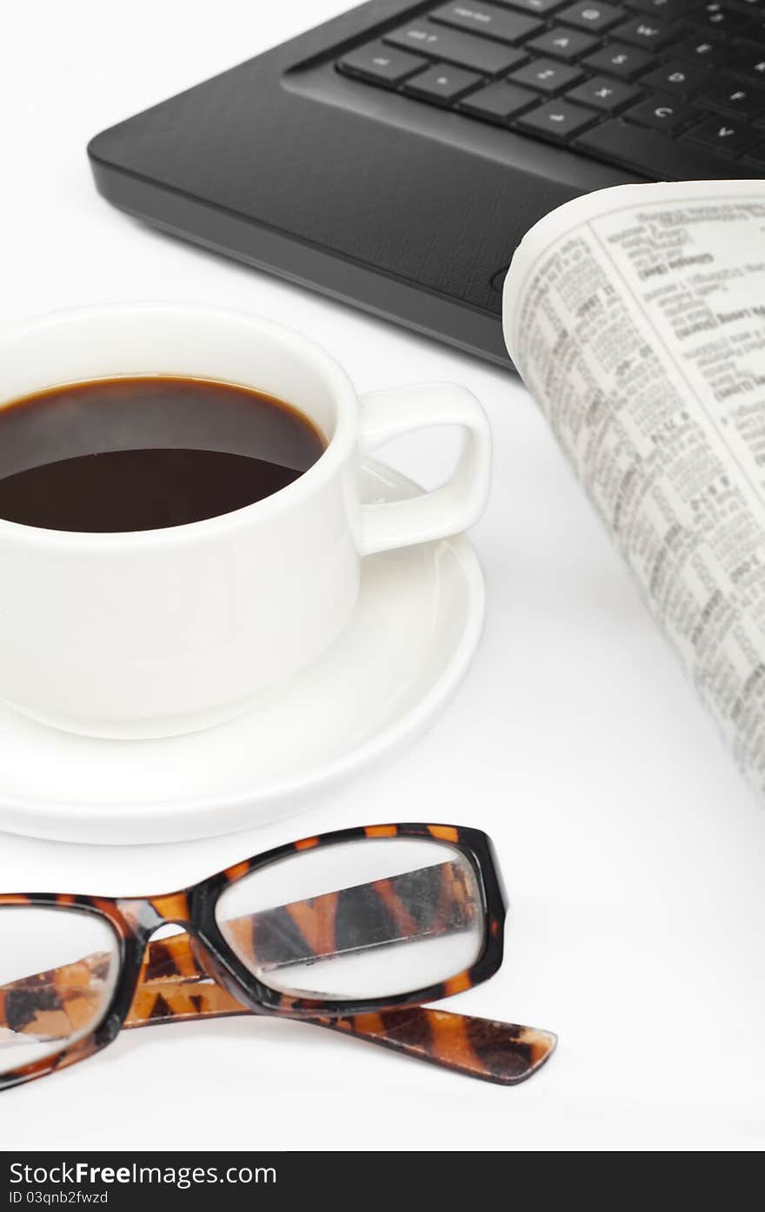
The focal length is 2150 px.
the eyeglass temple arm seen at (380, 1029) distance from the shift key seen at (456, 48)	33.7 centimetres
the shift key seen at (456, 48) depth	64.4 centimetres
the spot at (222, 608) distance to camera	44.1 centimetres
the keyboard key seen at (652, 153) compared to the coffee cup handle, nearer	The coffee cup handle
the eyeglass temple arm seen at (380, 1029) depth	41.9 centimetres
